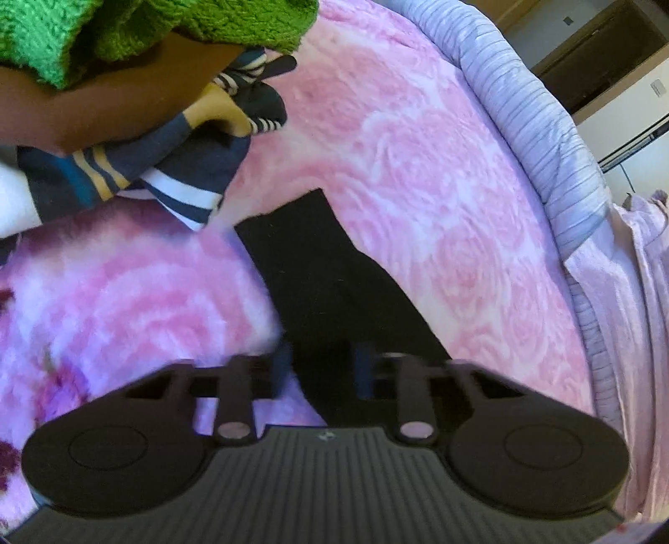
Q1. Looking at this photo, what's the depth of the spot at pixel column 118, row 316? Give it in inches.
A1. about 4.9 in

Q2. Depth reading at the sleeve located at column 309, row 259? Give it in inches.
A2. about 7.4 in

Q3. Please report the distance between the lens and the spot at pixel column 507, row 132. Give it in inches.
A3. about 17.8 in

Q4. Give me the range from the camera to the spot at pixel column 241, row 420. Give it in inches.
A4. about 2.6 in

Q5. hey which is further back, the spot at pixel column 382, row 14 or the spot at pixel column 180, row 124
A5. the spot at pixel column 382, row 14

